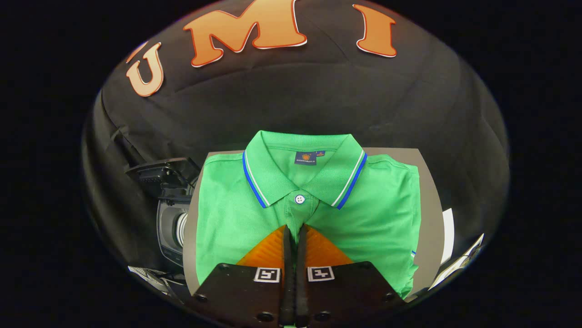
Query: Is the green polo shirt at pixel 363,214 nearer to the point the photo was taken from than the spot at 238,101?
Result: yes
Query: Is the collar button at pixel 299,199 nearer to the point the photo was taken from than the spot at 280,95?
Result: yes
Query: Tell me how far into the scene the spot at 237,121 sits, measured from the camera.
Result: The depth is 0.497 m.
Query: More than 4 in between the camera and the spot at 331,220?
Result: yes
